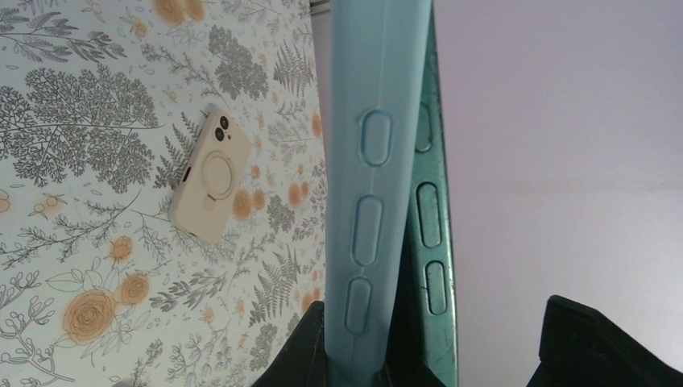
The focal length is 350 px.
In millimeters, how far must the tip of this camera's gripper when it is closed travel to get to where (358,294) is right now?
41

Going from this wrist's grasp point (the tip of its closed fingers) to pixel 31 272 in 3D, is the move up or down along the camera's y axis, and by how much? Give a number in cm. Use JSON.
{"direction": "down", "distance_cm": 2.1}

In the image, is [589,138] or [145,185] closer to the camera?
[145,185]

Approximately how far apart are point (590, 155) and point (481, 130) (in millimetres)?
195

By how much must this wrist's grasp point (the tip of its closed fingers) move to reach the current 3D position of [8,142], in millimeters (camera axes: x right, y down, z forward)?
(-225, -68, 136)

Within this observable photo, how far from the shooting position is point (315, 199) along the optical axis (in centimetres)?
67.5

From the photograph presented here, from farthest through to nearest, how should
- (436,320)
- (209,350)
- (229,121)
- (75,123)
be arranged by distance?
(229,121) > (209,350) > (75,123) > (436,320)

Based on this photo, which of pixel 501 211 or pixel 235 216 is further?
pixel 501 211

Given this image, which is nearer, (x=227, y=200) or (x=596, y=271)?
(x=227, y=200)

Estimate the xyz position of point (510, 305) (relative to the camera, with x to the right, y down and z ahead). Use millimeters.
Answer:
(344, 232, 713)

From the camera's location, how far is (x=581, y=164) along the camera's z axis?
2.081 feet

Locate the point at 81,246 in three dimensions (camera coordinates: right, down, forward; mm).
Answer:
(-205, 42, 271)

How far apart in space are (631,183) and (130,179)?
767 millimetres

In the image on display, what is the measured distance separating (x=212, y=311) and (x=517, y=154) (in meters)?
0.59

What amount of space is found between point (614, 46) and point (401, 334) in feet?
2.45

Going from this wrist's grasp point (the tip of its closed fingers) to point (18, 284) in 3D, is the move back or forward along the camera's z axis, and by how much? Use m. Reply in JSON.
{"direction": "forward", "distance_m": 0.137}

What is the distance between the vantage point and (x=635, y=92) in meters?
0.59

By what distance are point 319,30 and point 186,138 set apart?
1.591ft

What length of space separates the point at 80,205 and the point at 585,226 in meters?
0.76

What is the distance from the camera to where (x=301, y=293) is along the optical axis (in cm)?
60.5

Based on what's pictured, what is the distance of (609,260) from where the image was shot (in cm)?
64.1

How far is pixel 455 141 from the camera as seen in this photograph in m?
0.70

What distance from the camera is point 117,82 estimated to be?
0.30 metres

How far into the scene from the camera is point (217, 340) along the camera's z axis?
0.41 meters

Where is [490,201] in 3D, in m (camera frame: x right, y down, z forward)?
(0.296, 0.019, 0.695)

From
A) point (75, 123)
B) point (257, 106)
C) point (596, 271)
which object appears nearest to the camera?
point (75, 123)

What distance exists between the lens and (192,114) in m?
0.39
